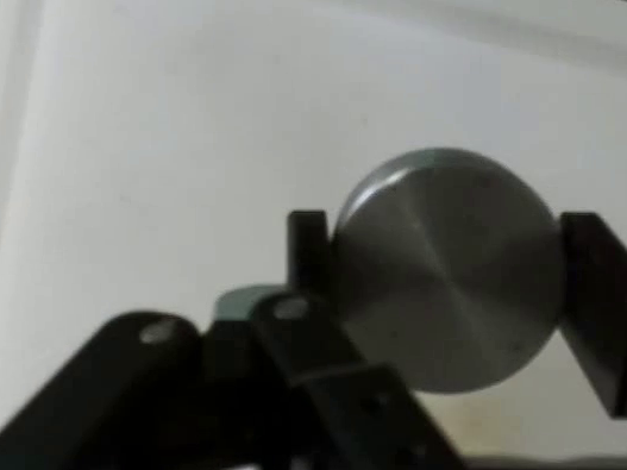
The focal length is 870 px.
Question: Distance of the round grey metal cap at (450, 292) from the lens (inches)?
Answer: Approximately 6.2 in.

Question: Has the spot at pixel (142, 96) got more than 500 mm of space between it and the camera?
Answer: No.

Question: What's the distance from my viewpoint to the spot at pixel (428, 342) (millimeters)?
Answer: Approximately 161 mm.

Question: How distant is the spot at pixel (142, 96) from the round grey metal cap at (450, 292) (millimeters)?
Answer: Approximately 136 mm.

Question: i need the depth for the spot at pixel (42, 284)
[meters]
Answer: Approximately 0.273 m.

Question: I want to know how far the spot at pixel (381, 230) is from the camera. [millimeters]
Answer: Approximately 159 mm.

